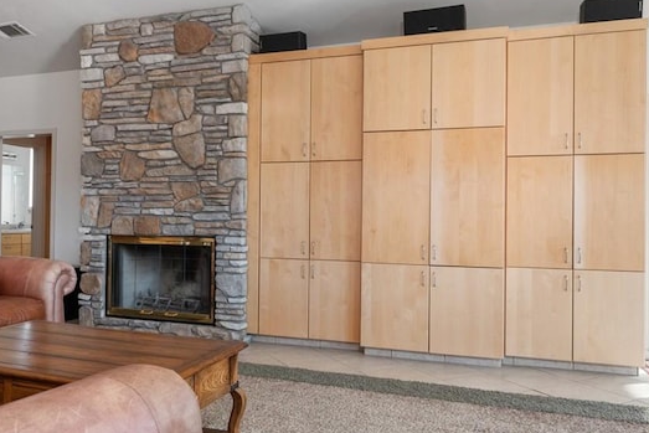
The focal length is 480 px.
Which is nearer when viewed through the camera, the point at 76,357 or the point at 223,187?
the point at 76,357

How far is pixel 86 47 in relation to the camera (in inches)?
175

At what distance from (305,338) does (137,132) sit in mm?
2378

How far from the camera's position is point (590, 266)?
134 inches

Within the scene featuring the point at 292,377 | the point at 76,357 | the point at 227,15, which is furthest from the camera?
the point at 227,15

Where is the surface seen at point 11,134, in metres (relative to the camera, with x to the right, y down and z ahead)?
(-3.72, -0.97, 5.56)

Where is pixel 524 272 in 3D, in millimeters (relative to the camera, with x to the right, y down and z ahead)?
(1440, 402, 3508)

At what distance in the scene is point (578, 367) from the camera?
11.4 ft

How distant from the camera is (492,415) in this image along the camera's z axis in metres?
2.65

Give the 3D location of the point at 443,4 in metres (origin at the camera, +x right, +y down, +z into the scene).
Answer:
(0.96, -1.71, 3.85)

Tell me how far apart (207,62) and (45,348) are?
272 centimetres

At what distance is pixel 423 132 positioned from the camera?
3615mm

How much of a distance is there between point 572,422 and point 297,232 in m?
2.29

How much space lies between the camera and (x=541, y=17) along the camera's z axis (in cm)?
395

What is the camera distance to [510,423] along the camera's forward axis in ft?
8.35

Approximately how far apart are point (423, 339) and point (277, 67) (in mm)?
2494

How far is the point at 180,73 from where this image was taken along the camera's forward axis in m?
4.15

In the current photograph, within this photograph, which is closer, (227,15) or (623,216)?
(623,216)

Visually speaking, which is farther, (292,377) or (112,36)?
(112,36)

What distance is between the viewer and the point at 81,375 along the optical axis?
1.80m

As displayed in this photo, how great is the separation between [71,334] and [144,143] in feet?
7.41

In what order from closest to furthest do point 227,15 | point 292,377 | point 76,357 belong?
point 76,357
point 292,377
point 227,15

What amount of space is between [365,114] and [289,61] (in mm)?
839
